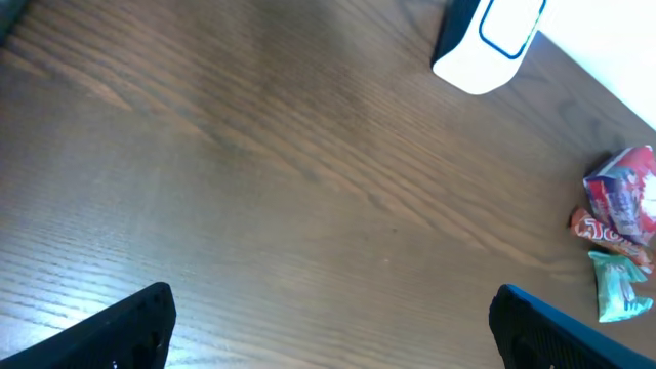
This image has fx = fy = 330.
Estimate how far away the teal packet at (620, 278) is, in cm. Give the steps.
True size ≈ 10.4 cm
Endpoints: (617, 255), (627, 319)
Size in the image = √((627 - 617)² + (319 - 255)²) = 65 px
Distance from the camera = focal length × true size / size in the image = 330 × 10.4 / 65 = 52.8 cm
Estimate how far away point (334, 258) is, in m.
0.352
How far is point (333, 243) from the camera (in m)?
0.351
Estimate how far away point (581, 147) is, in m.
0.539
